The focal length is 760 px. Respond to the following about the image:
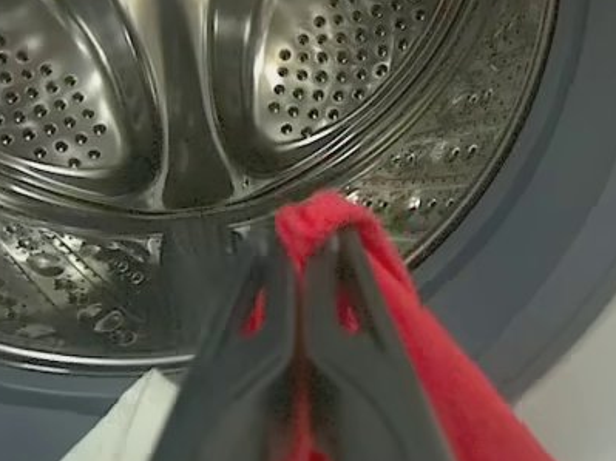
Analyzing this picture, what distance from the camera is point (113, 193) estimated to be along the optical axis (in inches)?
25.44

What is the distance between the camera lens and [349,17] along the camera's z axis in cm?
56.9

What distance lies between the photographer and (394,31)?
1.886ft

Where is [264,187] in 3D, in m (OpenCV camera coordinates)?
(-0.034, -0.036, 0.631)

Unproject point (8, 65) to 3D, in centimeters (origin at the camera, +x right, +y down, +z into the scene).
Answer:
(-23.1, -12.8, 57.8)

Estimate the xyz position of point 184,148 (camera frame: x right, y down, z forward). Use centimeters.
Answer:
(-10.2, -6.8, 62.9)

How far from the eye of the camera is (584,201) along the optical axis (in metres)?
0.248

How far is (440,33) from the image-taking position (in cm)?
57.2

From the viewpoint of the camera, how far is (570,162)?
0.253 metres

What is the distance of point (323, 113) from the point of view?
1.986ft

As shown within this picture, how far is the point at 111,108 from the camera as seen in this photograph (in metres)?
0.609

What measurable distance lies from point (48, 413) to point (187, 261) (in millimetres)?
260

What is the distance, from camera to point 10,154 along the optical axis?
0.611 metres
